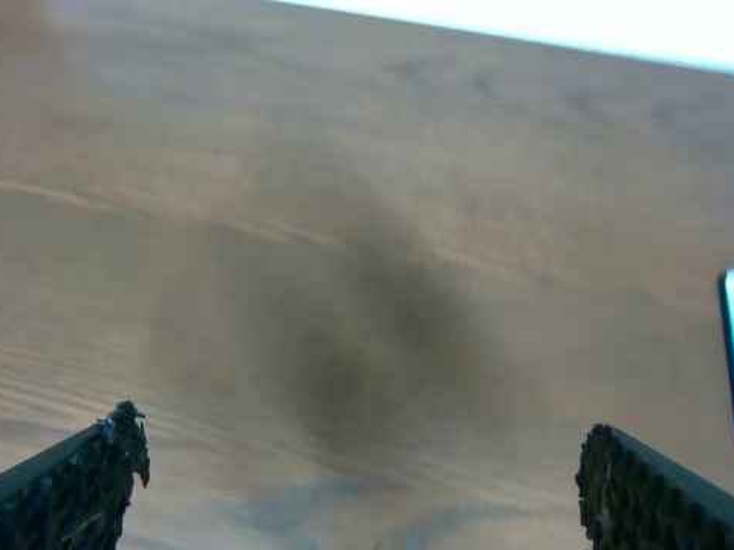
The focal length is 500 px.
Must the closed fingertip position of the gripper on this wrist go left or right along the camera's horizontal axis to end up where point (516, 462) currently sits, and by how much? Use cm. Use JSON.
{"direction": "right", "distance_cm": 10.8}

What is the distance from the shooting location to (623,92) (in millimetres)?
561

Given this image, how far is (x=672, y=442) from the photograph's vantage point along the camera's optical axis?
14.50 inches

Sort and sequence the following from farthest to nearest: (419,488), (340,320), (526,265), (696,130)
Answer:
(696,130) → (526,265) → (340,320) → (419,488)

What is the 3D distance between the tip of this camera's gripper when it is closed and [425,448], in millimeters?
280

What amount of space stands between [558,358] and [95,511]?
37.2 cm

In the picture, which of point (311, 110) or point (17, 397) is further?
point (311, 110)

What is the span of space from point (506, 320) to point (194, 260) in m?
0.267

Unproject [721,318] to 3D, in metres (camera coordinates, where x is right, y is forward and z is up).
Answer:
(0.303, 0.424, -0.037)

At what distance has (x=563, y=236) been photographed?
0.458 metres

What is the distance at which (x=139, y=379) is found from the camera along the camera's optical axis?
0.368 m

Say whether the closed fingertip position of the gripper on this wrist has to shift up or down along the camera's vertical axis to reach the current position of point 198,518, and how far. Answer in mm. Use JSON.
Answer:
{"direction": "down", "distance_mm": 127}

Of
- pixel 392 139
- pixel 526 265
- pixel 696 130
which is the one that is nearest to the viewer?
pixel 526 265

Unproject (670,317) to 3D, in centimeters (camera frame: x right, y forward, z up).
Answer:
(25.8, 42.2, -3.6)

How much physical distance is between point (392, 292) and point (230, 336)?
0.136 meters

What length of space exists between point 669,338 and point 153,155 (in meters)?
0.491

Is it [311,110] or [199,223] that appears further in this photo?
[311,110]

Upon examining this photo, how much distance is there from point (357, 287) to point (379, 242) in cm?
5.1

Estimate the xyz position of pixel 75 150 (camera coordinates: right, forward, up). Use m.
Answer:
(-0.282, 0.474, 0.121)

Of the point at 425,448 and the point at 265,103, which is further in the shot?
the point at 265,103

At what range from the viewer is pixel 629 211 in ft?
1.562

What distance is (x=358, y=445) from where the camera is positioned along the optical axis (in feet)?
1.163

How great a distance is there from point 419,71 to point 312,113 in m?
0.138

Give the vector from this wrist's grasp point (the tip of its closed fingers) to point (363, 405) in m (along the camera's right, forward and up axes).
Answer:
(-0.001, 0.274, -0.063)

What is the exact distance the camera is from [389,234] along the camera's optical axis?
447mm

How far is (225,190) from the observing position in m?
0.461

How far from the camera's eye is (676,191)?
19.40 inches
